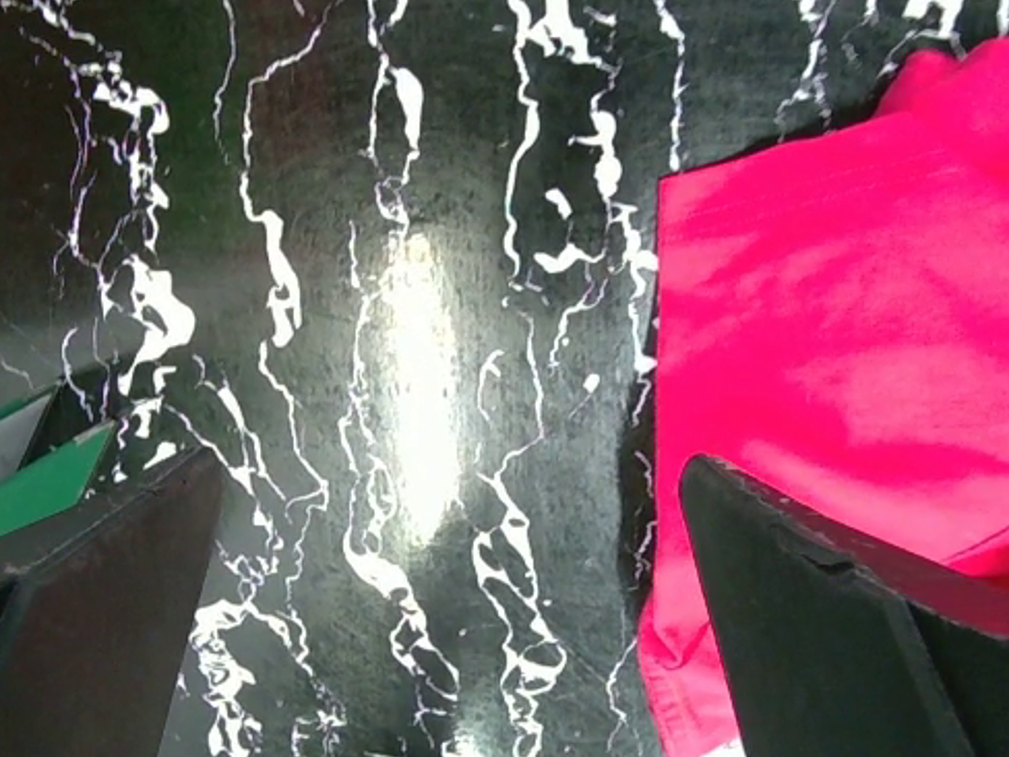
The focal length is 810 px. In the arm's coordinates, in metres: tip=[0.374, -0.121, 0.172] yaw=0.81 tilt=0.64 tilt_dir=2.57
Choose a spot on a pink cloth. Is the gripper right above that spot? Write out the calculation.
Pink cloth: pixel (894, 290)
Spot straight below the gripper: (515, 320)
Gap right in the image ≈ 0.120 m
Gap up in the image ≈ 0.020 m
Image right, in the arm's axes = (cos(yaw), sin(yaw)) = (cos(0.81), sin(0.81)) = (0.689, 0.724)
Image up, in the arm's axes = (-sin(yaw), cos(yaw)) = (-0.724, 0.689)
Move = gap right × image right + gap up × image up = 0.120 × (0.689, 0.724) + 0.020 × (-0.724, 0.689) = (0.068, 0.101) m
Goal = tip + move = (0.374, -0.121) + (0.068, 0.101) = (0.442, -0.020) m
Distance to move = √(0.068² + 0.101²) = 0.122 m
Lined up (within 0.02 m)? 0.122 ≥ 0.02, so no
